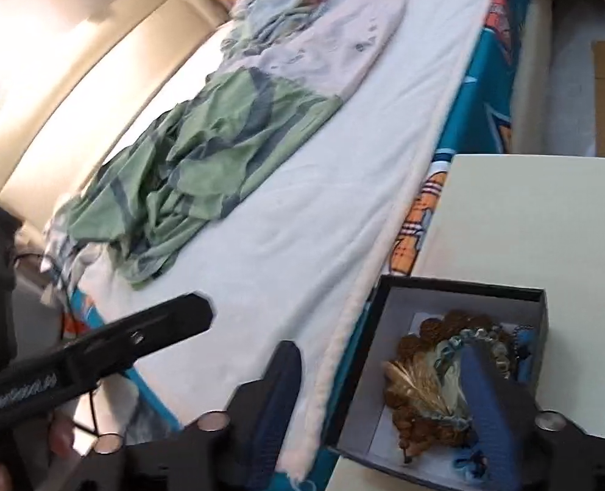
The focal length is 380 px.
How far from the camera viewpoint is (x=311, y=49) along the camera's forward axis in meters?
0.622

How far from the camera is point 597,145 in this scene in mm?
683

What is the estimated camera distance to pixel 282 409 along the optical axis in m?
0.094

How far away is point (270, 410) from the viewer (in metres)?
0.086

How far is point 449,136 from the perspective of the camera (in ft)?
1.205

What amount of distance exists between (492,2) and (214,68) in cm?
109.8

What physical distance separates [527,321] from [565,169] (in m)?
0.152

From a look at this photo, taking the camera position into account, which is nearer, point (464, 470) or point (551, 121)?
point (464, 470)

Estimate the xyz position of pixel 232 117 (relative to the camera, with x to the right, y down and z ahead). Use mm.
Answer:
(-118, -204, 574)

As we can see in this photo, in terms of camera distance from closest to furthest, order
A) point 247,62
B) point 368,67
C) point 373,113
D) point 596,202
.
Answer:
point 596,202 → point 373,113 → point 368,67 → point 247,62

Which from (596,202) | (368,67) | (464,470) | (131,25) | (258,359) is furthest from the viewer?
(131,25)

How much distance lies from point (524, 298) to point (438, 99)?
0.999 ft

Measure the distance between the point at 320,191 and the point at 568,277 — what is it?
280 millimetres

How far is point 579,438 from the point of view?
5.5 cm

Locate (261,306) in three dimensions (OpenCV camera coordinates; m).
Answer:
(-0.043, 0.062, 0.380)

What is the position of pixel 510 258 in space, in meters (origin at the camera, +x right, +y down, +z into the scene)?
(0.152, 0.010, 0.246)

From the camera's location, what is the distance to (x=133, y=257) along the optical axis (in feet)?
1.906

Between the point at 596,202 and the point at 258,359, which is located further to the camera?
the point at 258,359

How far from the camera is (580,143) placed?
0.718 m

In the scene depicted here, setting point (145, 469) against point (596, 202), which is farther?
point (596, 202)

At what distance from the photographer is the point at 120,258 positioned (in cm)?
62.9

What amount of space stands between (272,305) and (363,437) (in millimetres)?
177

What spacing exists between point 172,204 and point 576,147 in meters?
0.897
